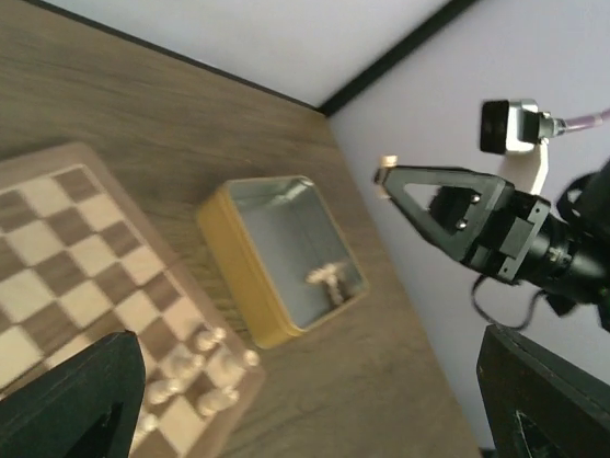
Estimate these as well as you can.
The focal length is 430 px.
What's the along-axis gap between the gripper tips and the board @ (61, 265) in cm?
20.1 centimetres
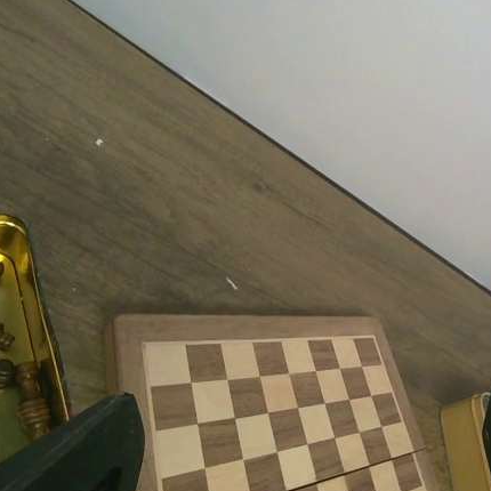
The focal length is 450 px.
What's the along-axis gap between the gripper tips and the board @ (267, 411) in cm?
20.0 centimetres
